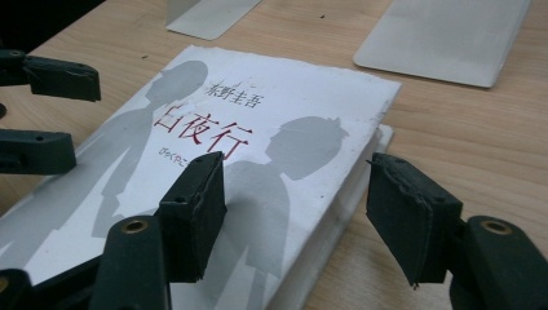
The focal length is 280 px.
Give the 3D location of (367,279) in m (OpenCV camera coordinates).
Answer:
(0.040, 0.053, 0.119)

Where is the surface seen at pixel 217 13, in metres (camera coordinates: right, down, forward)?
(-0.061, -0.154, 0.305)

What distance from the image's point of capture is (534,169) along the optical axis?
0.126 metres

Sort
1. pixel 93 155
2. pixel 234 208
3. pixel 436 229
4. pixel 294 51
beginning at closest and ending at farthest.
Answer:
pixel 436 229
pixel 234 208
pixel 93 155
pixel 294 51

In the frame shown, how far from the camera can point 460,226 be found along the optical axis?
0.065m

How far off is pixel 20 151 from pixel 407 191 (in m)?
0.164

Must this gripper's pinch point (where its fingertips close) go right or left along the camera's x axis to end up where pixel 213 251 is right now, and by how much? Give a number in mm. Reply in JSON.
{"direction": "left", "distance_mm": 26}

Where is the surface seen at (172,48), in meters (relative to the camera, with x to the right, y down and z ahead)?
(-0.105, -0.110, 0.290)

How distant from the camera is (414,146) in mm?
149

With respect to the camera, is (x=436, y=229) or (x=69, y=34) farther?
(x=69, y=34)

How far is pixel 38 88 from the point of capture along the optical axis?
18.3 centimetres

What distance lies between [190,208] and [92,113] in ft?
0.826

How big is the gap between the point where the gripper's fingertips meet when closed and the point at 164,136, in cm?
6.3

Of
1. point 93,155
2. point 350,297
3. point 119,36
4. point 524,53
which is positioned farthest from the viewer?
point 119,36

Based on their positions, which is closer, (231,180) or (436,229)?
(436,229)

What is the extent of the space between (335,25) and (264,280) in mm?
216

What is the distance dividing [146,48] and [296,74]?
0.816ft

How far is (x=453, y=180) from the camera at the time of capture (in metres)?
0.133

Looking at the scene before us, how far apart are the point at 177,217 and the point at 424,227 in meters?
0.057

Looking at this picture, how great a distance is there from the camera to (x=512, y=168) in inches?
5.06

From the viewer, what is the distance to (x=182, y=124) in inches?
5.20

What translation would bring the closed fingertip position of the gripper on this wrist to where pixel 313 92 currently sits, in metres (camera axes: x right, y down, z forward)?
(0.007, -0.031, 0.000)

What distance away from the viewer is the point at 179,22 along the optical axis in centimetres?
31.8

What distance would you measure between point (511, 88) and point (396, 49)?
0.069 m

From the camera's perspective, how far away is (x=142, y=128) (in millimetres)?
146

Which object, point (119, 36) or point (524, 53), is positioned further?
point (119, 36)

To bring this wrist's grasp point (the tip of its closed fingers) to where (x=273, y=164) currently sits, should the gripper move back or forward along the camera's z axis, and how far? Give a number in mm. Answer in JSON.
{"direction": "back", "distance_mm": 18}
